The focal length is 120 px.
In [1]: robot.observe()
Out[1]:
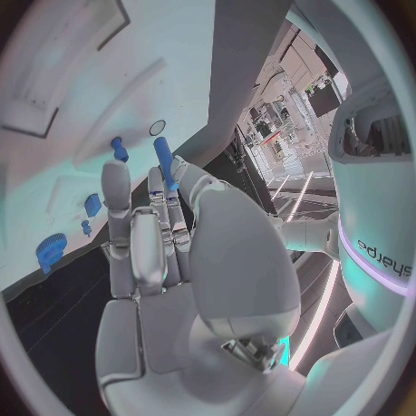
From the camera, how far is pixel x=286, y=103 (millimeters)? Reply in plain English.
Approximately 1829 millimetres.
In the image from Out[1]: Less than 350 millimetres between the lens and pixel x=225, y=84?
yes
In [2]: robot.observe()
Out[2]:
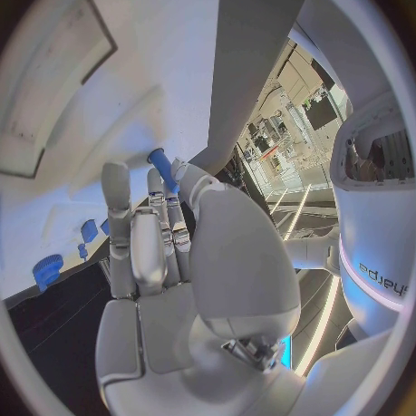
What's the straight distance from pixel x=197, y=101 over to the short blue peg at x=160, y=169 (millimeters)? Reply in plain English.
Close to 71 millimetres.
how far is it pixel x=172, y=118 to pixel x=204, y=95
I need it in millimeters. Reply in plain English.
About 40 millimetres apart.
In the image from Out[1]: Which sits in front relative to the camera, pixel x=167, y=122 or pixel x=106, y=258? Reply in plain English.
Looks like pixel x=167, y=122.
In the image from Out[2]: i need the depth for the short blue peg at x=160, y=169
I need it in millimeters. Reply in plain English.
Maybe 120 millimetres.
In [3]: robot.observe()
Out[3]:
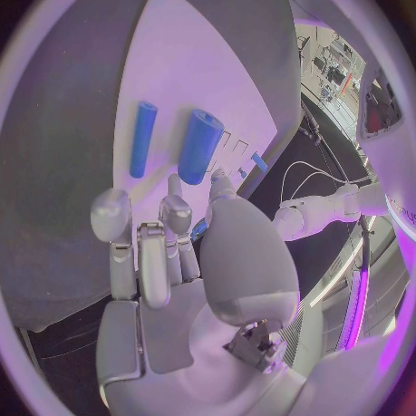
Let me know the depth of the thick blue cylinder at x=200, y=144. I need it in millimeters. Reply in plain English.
Looks like 106 millimetres.
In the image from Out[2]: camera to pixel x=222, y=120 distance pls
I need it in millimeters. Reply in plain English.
It's about 189 millimetres away.
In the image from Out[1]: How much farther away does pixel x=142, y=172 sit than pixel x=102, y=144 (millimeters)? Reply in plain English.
112 millimetres.
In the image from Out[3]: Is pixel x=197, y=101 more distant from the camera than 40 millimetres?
yes
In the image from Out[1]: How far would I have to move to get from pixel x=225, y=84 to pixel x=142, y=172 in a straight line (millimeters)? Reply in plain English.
Looks like 182 millimetres.
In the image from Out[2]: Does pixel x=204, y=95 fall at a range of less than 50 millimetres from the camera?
no
